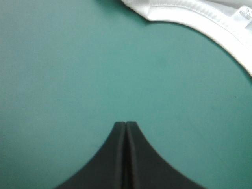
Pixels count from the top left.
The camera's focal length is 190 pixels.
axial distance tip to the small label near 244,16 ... 8.3 centimetres
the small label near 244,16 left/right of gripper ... right
